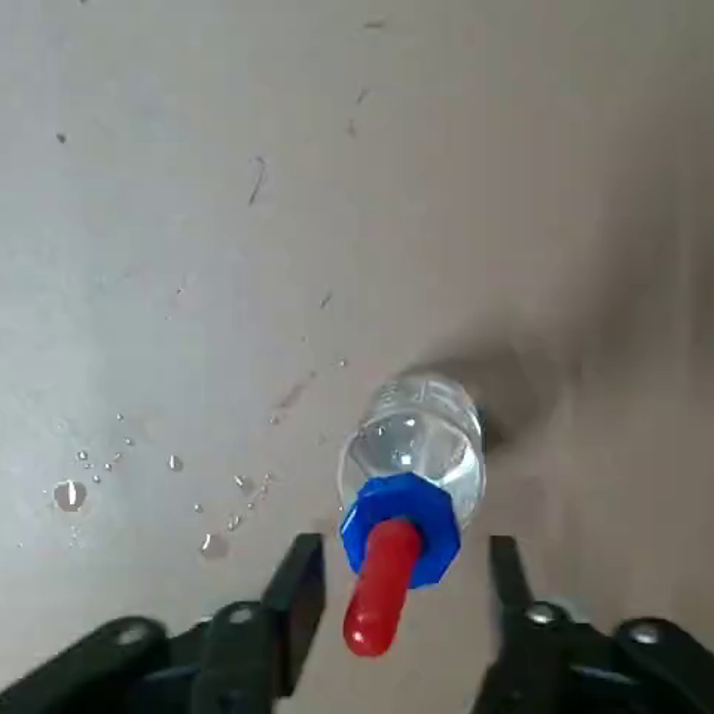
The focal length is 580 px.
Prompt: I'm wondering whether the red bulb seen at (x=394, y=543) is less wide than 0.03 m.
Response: yes

